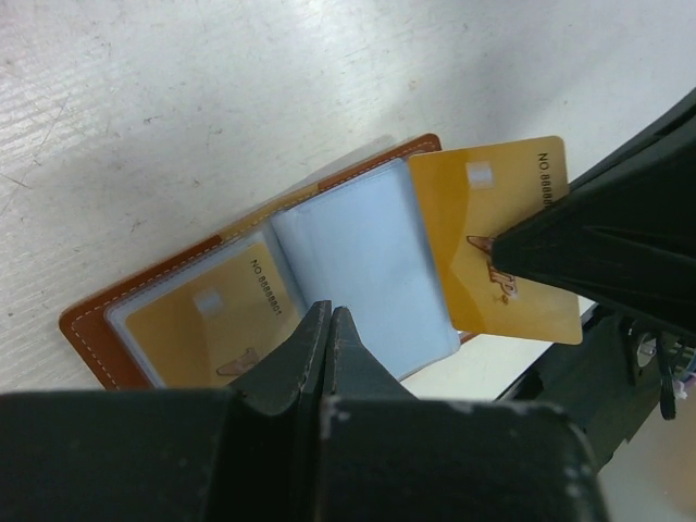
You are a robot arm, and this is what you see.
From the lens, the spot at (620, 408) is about 36 cm away.
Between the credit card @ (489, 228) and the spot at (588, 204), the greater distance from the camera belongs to the credit card @ (489, 228).
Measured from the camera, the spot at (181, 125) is 14 cm away.
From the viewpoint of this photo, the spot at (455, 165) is 15 cm away.
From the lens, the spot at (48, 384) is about 14 cm away.
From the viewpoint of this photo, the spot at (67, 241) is 13 cm away.
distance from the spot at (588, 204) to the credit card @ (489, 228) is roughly 4 cm
